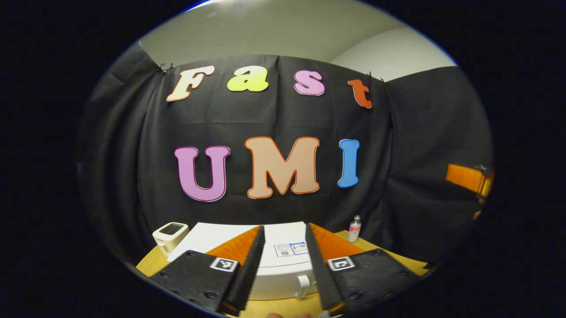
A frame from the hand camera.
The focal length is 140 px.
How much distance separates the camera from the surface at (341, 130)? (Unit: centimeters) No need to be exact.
73 cm
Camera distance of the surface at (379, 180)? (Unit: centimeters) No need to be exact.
78 cm
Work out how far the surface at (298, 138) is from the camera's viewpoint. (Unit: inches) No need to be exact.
26 in
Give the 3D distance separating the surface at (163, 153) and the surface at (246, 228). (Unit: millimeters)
628 mm
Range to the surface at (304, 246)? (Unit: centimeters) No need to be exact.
31 cm
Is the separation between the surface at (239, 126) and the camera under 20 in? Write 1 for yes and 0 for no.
0
